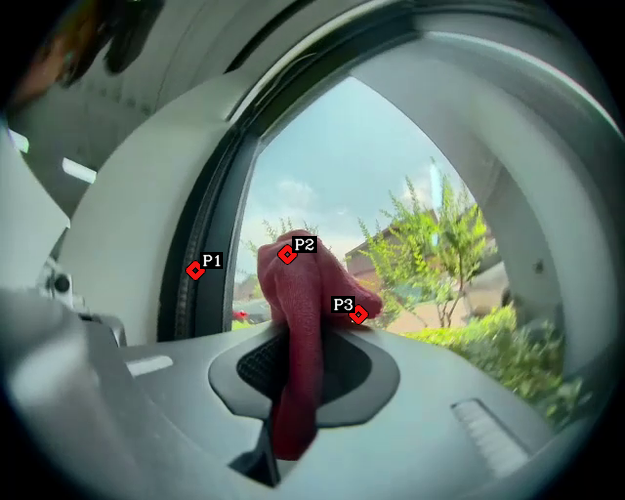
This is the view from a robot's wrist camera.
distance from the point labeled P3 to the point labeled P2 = 6.6 centimetres.
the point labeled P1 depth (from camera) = 23.9 centimetres.
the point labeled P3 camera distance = 9.4 centimetres.
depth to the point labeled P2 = 10.4 centimetres.
